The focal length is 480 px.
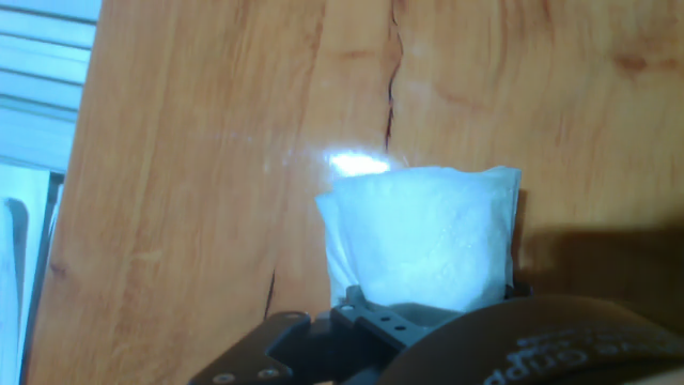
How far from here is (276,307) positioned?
32.2cm

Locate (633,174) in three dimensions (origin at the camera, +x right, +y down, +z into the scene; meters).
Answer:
(0.169, -0.012, 0.288)

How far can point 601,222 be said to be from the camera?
29.0 cm

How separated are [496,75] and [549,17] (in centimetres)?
4.7

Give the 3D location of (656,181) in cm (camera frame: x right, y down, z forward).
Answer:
(18.1, -0.8, 28.6)

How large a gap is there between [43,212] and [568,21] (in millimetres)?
374

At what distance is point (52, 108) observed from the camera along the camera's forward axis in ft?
1.161

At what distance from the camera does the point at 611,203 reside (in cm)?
28.9

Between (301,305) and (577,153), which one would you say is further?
(301,305)

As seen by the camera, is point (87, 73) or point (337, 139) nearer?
point (337, 139)

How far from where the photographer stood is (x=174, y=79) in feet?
1.112

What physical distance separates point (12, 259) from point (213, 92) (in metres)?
0.185

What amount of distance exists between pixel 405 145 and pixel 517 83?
7.8cm

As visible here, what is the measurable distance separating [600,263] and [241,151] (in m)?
0.237

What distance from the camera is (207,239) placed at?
33.1 centimetres

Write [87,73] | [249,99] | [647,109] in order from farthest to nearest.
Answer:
[87,73] → [249,99] → [647,109]

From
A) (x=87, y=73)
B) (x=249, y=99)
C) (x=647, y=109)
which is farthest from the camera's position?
(x=87, y=73)

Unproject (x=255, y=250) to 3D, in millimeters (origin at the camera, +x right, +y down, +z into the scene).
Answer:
(-63, 38, 325)

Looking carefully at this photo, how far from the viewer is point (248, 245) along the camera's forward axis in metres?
0.326

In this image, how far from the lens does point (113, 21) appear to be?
34.8cm

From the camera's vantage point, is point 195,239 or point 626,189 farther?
point 195,239

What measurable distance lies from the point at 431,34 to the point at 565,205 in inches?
5.33

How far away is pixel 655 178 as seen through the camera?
286 mm
